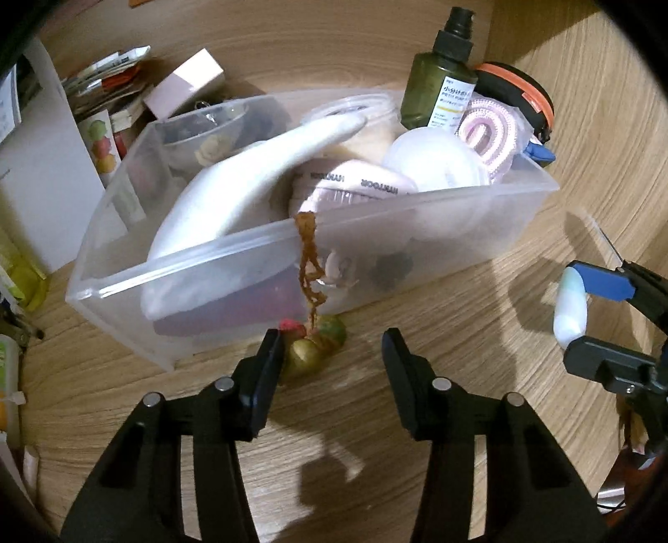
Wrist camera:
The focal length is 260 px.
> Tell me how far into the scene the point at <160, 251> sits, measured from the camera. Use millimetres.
Somewhere near 79 millimetres.
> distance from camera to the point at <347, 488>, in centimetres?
About 8.5 centimetres.
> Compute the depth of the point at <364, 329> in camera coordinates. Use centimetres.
The point at <364, 329> sits about 13.5 centimetres away.
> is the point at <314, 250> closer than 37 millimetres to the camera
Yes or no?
No
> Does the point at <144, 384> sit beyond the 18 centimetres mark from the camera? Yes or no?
No
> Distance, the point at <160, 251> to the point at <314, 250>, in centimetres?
It's about 5.8 centimetres.
